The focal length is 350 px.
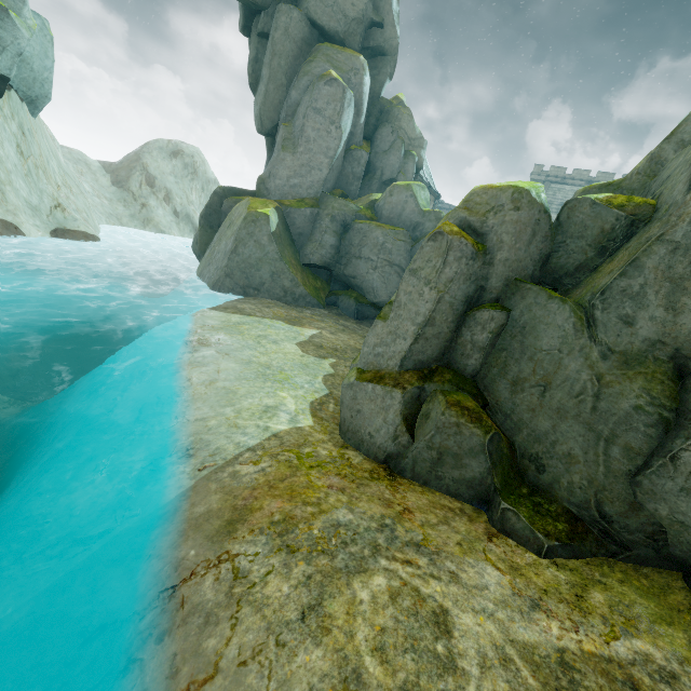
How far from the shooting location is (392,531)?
15.9ft

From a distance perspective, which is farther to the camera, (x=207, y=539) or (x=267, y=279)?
(x=267, y=279)

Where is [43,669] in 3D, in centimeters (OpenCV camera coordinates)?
(-336, 362, 385)

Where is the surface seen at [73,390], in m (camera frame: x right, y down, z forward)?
(-9.15, 1.51, 11.64)

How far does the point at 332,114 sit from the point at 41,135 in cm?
2275

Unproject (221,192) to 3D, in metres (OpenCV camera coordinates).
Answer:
(-9.15, -11.31, 25.58)

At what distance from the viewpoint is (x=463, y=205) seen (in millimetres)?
7113

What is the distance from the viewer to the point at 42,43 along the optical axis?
23.4 metres

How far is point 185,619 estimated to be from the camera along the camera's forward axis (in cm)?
387

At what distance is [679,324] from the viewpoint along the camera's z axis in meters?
4.81

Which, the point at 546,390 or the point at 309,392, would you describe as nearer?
the point at 546,390

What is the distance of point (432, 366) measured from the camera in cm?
709

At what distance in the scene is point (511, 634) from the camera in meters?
3.65

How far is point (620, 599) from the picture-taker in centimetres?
428

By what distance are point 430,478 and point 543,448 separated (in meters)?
1.93

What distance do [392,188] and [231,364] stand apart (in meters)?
16.4

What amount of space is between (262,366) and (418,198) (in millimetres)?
16161

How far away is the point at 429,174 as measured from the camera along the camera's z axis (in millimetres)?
43594

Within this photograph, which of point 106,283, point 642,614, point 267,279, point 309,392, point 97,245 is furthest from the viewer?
point 97,245

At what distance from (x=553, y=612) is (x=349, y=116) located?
26514 millimetres

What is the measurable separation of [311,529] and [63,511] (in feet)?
14.6

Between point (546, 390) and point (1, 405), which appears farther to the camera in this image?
point (1, 405)

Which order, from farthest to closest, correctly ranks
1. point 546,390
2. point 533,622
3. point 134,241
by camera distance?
point 134,241, point 546,390, point 533,622
